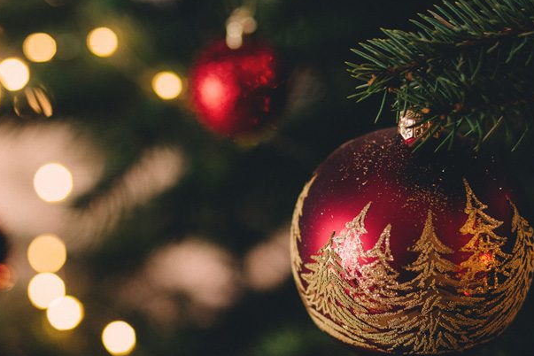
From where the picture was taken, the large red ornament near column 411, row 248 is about 25.4 cm away.
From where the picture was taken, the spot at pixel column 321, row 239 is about 26.8 cm away.
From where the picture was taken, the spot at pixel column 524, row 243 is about 26.5 cm away.
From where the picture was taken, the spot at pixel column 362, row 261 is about 25.9 cm away.
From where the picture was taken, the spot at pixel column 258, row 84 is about 34.7 cm away.
